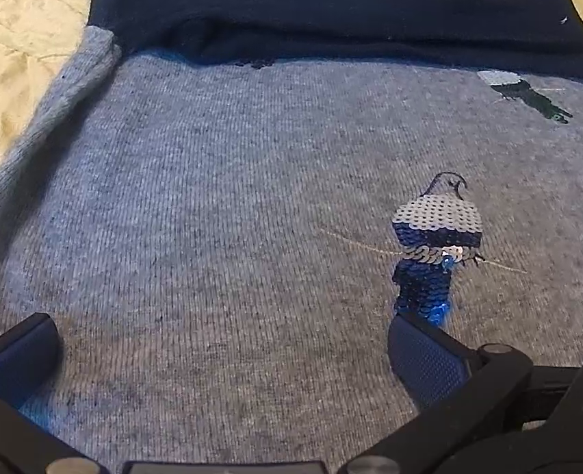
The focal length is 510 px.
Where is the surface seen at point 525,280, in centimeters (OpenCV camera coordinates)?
(8.5, 1.7, 17.1)

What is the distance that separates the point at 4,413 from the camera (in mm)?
68

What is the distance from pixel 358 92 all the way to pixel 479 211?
9.6 cm

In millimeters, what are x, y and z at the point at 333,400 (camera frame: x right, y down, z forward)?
(12, 45, 136)

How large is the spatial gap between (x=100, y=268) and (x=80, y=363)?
0.036 meters

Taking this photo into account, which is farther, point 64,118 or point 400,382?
point 64,118

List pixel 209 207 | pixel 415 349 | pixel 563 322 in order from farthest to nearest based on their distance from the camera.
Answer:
pixel 209 207 > pixel 563 322 > pixel 415 349

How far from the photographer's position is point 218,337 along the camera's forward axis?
0.146m

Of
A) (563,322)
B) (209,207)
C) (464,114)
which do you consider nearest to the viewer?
(563,322)

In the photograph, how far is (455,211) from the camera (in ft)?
0.639

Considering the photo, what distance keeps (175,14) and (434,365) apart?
238 mm

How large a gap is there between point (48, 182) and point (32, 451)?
14.7 cm

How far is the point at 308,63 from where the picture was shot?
0.275 m

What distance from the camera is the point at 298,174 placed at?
20.2 cm

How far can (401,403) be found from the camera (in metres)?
0.137

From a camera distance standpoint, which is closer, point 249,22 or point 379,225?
point 379,225

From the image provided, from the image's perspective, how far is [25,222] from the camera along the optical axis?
16.9 cm

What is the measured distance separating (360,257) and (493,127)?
12.2 centimetres

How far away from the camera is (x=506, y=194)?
0.205 meters

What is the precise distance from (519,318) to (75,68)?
0.724 ft

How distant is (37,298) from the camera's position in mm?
147

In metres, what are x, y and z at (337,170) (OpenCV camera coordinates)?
(0.019, -0.027, 0.207)

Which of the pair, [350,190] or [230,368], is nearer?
[230,368]
